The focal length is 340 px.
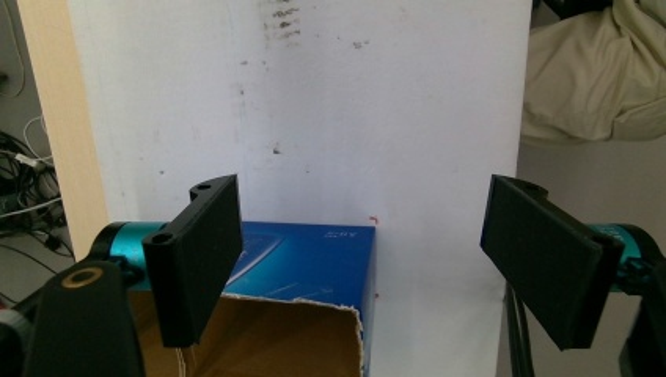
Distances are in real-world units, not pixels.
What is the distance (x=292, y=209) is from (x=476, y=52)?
0.837ft

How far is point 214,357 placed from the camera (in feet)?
1.086

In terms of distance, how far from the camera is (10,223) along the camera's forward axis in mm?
1281

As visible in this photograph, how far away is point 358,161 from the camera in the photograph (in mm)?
376

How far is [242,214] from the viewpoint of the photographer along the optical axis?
0.417 m

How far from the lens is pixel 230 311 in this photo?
39.3cm

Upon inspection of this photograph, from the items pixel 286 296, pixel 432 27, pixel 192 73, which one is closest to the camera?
pixel 286 296

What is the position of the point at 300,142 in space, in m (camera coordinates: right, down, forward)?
(-0.036, -0.052, 0.383)

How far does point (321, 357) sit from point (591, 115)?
420 millimetres

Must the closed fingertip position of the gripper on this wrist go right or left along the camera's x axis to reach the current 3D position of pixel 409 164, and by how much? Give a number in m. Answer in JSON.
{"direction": "right", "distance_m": 0.072}

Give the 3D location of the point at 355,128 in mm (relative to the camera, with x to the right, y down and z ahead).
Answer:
(24, -65, 368)

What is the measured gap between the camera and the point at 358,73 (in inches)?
13.96

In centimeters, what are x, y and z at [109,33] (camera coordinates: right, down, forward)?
(-26.3, -18.2, 39.6)

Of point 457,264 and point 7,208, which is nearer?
point 457,264

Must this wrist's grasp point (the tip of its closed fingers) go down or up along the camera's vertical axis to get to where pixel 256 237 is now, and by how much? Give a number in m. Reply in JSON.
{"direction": "down", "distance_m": 0.045}

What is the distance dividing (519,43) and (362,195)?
0.703ft

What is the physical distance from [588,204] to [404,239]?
0.780 m

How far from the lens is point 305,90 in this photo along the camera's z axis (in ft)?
1.211

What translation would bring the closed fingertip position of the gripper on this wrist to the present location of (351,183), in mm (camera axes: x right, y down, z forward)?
(10, -14, 270)

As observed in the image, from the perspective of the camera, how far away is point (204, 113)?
0.396m

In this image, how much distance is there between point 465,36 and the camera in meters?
0.328

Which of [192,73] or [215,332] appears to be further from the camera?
[192,73]

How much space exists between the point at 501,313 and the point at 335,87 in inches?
12.38

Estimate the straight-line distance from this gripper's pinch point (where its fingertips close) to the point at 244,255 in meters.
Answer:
0.233

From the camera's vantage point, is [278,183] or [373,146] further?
[278,183]

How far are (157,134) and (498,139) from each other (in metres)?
0.388

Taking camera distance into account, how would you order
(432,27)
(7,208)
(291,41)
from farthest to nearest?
(7,208) > (291,41) > (432,27)
